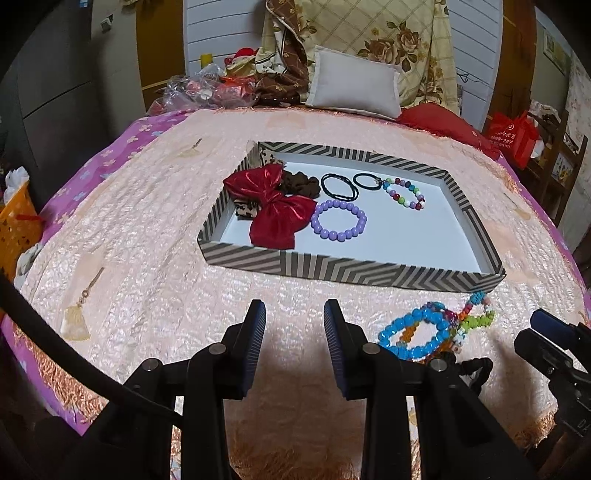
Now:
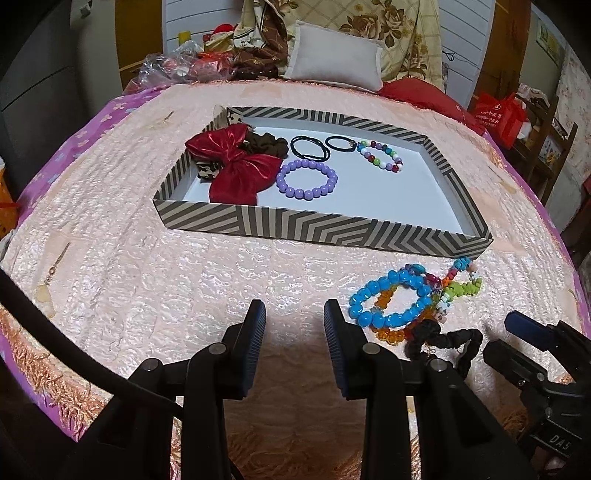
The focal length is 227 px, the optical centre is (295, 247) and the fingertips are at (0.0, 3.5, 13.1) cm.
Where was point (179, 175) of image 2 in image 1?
[219, 214]
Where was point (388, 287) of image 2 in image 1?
[412, 323]
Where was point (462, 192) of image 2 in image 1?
[479, 228]
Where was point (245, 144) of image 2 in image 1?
[279, 184]
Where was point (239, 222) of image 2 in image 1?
[281, 265]
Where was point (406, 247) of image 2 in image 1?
[428, 286]
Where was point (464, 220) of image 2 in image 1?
[481, 256]
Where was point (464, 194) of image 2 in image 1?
[481, 230]
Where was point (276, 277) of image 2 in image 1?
[315, 315]
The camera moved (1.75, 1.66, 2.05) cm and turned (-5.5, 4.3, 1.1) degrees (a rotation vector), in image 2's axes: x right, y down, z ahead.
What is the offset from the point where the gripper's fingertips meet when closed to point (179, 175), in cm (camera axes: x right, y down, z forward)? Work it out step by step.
Match in image 1: (219, 214)
Lens distortion: too large to triangulate
Depth by eye ≈ 20.1 cm
Right of the camera ≈ -11.8 cm
Down from the camera ≈ -7.3 cm
From the fingertips = (right, down, depth) - fingertips = (-11.8, -7.3, 20.1) - (0.0, 3.5, 13.1) = (-11.8, -10.8, 7.0) cm
Would closing now pinch that exact spot? no
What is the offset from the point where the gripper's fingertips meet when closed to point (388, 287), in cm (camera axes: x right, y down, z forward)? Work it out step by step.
Match in image 1: (412, 323)
Lens distortion: too large to triangulate
Depth by eye ≈ 16.5 cm
Right of the camera ≈ 7.2 cm
Down from the camera ≈ 3.1 cm
From the fingertips = (right, down, depth) - fingertips = (7.2, 3.1, 16.5) - (0.0, 3.5, 13.1) = (7.2, -0.4, 3.4) cm
Would closing now pinch that exact spot? no
